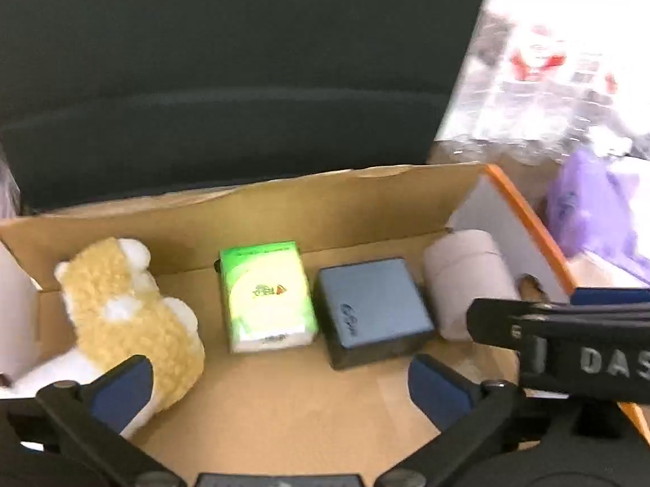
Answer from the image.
how wide is the dark blue rectangular case, more than 3.1 centimeters? Reply YES or NO.
YES.
Could you estimate how far the green tissue packet is from the camera? Answer in a sentence.
The estimated depth of the green tissue packet from the camera is 24.3 centimeters.
Please tell me whether the tan-and-white plush toy animal or the pale grey-pink cylindrical roll is farther from the camera. Answer in a sentence.
Looking at the tan-and-white plush toy animal and the pale grey-pink cylindrical roll, the one further back is the pale grey-pink cylindrical roll.
Find the depth of the dark blue rectangular case. Answer in a sentence.
The range from the camera to the dark blue rectangular case is 23.2 centimeters.
